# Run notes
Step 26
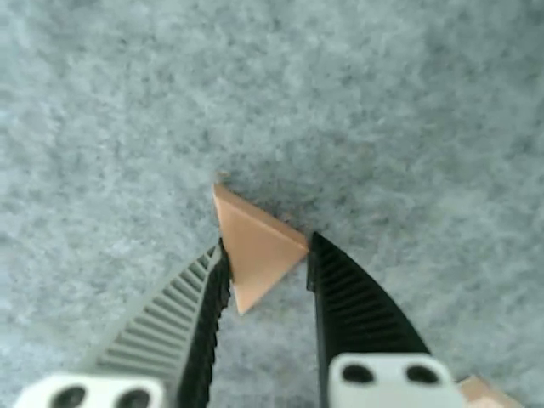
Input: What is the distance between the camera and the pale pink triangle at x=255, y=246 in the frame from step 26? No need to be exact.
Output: I'd estimate 11 centimetres.
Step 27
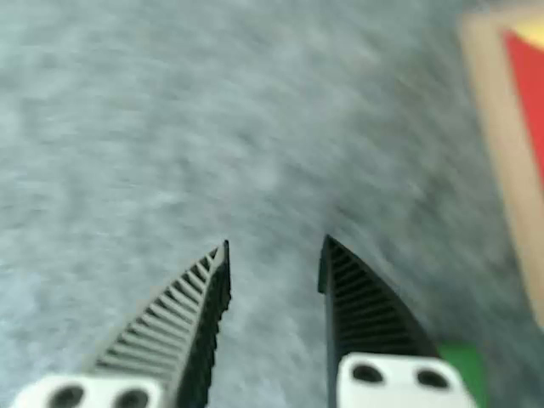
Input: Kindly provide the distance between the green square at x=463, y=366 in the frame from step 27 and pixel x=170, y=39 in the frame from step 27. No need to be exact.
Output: 18 centimetres
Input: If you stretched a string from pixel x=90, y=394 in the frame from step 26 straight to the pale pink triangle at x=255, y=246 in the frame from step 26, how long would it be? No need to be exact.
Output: Around 5 centimetres, point to point.
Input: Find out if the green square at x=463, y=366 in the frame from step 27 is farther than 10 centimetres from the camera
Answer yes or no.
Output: Yes.
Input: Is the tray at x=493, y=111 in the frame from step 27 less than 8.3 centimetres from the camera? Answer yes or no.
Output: No.
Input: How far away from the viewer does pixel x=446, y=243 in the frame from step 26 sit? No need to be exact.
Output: That's 11 centimetres.
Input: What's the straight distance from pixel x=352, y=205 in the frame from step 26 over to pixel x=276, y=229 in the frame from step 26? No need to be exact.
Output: My estimate is 2 centimetres.
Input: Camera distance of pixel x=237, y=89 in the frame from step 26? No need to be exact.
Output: I'd estimate 9 centimetres.
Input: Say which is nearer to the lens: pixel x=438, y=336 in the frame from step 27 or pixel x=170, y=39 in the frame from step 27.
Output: Pixel x=438, y=336 in the frame from step 27, it seems.
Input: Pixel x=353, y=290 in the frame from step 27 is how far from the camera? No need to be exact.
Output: That's 10 centimetres.
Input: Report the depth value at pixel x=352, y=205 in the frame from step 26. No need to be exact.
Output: Approximately 11 centimetres.
